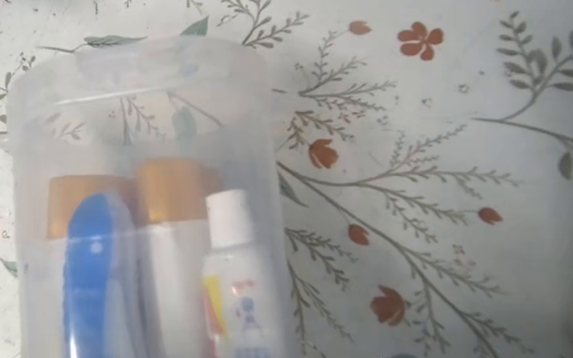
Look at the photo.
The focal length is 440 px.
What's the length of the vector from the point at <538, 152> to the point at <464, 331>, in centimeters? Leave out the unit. 6.8
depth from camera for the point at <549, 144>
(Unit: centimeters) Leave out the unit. 19.7
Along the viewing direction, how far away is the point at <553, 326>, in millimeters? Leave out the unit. 177
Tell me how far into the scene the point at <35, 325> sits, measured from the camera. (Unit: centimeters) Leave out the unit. 14.7
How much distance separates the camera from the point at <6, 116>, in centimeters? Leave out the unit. 17.2
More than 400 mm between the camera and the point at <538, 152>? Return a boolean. False
